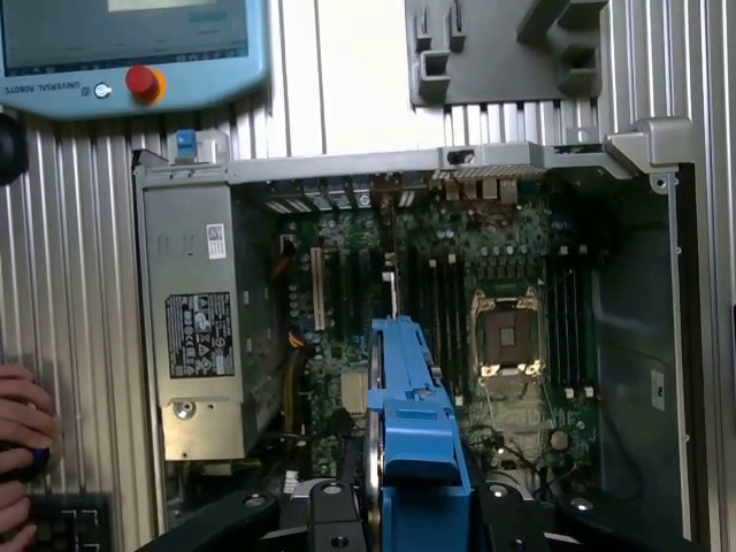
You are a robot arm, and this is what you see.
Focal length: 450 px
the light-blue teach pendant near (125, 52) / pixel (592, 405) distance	62.0 centimetres.
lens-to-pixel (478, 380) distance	48.3 centimetres.
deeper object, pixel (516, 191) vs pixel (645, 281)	Pixel (516, 191).
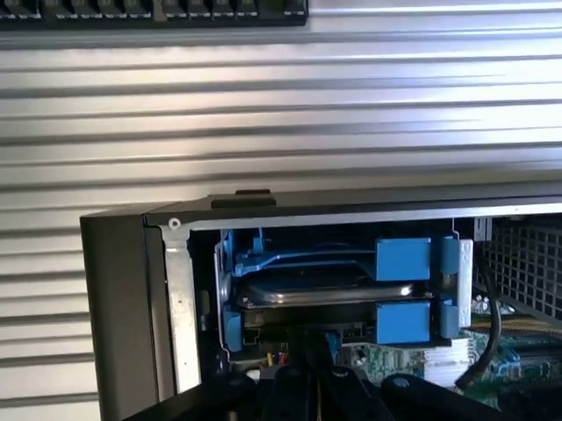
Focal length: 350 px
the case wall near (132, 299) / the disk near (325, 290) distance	9.0 centimetres.
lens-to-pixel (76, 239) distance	31.5 centimetres.
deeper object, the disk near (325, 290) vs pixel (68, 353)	Pixel (68, 353).
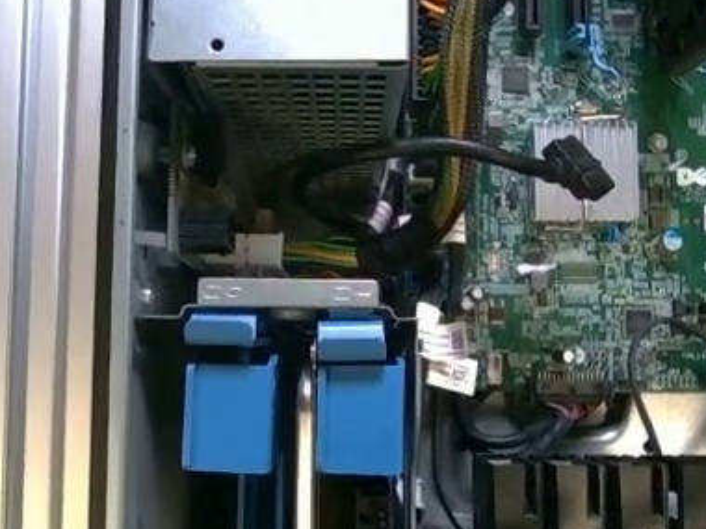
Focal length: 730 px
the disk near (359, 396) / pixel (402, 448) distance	1.6 centimetres.
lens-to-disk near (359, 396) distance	17.6 centimetres.
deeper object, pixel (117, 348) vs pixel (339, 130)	Pixel (339, 130).
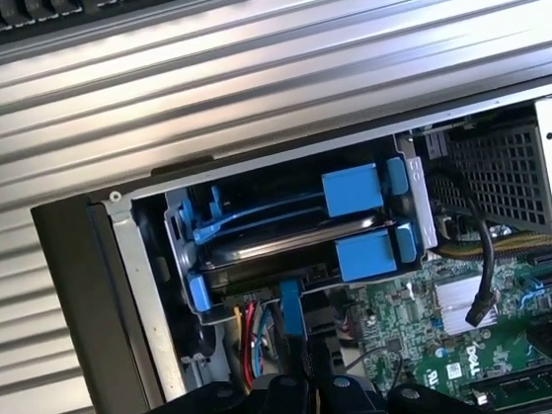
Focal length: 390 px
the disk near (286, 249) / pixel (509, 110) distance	12.9 centimetres.
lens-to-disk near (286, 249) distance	19.1 centimetres.
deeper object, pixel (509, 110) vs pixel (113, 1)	Pixel (113, 1).
